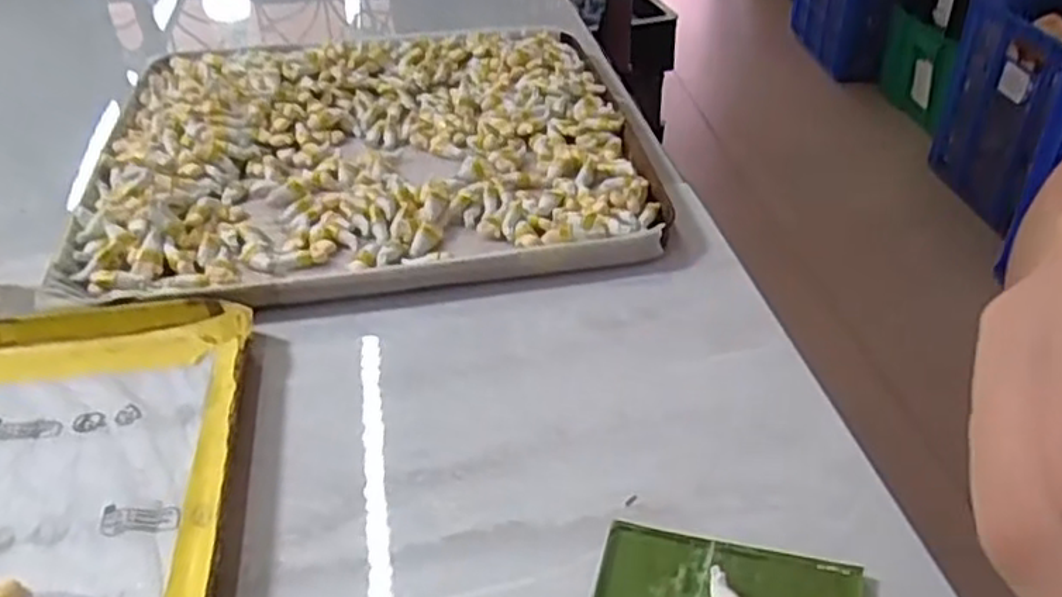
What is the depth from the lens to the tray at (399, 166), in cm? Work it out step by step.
Opposite edges: (53, 260), (674, 215)
Actual span parallel to the image plane ≈ 29.2 cm
Apparent span = √((674 - 53)² + (260 - 215)²) = 623 px
Focal length ≈ 830 px
Depth = focal length · actual span / apparent span = 830 · 29.2 / 623 = 38.9 cm
